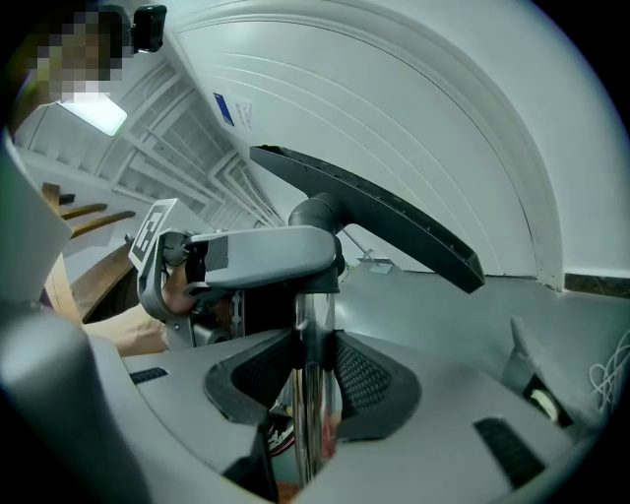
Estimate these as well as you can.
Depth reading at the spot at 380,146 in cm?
41.3 centimetres

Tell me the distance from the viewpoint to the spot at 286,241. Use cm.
7.6 centimetres

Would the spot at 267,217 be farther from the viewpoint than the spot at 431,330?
yes

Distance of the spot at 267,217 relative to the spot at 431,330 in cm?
424.8 centimetres

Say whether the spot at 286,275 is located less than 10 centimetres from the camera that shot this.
yes

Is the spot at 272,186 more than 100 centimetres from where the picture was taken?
yes

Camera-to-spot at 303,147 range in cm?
67.6 centimetres

